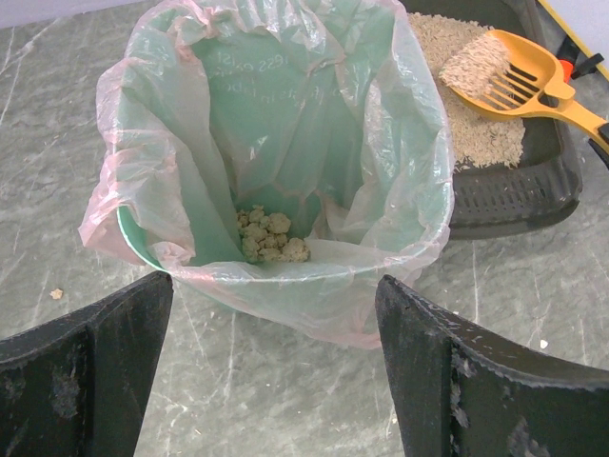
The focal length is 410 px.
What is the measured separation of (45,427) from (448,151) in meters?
0.250

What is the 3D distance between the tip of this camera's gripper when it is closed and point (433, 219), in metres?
0.144

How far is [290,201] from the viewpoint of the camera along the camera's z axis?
0.481 meters

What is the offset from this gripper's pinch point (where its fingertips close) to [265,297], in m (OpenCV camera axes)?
(-0.011, 0.021, 0.087)

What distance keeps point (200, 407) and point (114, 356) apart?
38.8 cm

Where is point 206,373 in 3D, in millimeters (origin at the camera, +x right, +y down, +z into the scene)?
(-110, 163, 455)

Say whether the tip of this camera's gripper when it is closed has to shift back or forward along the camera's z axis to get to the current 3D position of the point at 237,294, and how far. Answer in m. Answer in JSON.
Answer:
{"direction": "forward", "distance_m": 0.084}

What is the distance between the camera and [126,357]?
106 millimetres

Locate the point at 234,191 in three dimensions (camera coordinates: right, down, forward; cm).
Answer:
(-8.0, -4.1, 46.3)

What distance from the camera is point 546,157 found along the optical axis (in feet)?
1.676

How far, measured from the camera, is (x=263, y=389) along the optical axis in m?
0.453

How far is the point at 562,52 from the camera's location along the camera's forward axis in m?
0.618

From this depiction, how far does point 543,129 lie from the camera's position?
52.2 centimetres

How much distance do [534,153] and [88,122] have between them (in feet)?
1.943

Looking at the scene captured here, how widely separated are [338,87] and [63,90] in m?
0.429

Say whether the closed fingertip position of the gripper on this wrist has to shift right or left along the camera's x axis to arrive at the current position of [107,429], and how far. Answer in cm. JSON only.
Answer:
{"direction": "left", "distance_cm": 3.5}

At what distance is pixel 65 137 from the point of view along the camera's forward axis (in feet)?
1.760

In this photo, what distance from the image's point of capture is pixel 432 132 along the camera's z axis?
27.0cm

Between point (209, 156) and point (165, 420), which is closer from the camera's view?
point (209, 156)

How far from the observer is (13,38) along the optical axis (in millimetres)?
582

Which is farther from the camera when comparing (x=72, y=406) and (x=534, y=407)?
(x=72, y=406)

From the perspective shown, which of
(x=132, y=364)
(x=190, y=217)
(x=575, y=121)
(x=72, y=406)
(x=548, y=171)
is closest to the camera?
(x=72, y=406)

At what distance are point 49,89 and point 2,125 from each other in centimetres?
7.8

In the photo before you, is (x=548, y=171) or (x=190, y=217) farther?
(x=548, y=171)

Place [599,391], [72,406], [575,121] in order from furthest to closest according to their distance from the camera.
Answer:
[575,121], [72,406], [599,391]

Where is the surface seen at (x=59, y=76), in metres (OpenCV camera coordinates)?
(-0.348, -0.216, 0.566)

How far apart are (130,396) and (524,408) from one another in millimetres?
96
